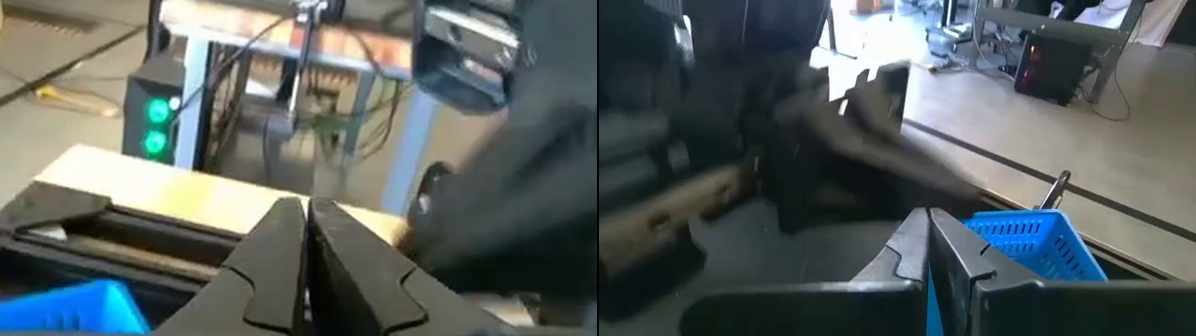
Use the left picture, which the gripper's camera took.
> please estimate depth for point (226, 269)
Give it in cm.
7.3 cm
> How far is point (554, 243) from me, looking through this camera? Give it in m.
0.106 m
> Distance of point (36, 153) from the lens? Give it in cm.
219.1 cm
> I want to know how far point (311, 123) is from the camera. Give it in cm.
246.2 cm
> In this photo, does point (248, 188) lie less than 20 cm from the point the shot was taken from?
Nope
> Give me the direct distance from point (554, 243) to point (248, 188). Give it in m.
0.383 m
